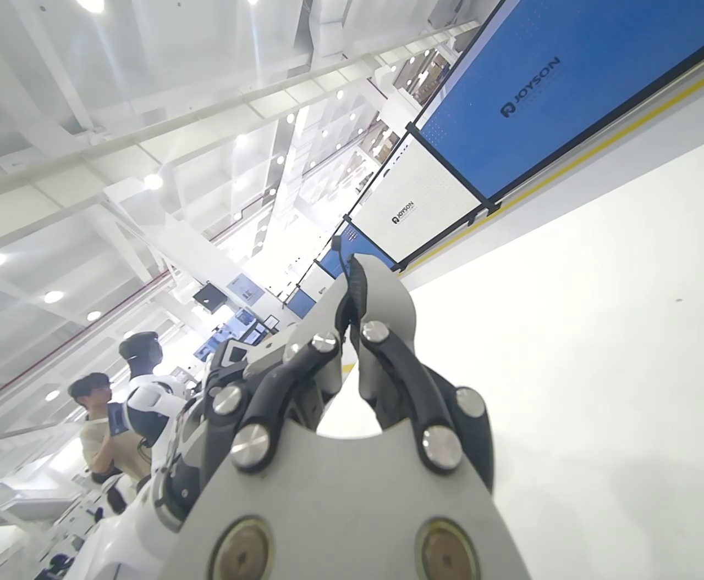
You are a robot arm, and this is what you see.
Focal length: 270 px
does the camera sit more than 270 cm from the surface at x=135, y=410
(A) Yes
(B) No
(B) No
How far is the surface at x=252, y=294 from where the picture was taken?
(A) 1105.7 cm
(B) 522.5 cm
(B) 522.5 cm
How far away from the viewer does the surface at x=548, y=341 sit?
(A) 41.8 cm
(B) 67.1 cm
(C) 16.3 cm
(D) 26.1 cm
(D) 26.1 cm
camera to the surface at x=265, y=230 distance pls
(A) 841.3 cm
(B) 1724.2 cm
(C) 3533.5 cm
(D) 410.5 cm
(A) 841.3 cm
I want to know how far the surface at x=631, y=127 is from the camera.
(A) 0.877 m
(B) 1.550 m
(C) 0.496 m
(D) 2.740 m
(B) 1.550 m
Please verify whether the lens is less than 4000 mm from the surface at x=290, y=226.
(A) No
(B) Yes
(A) No
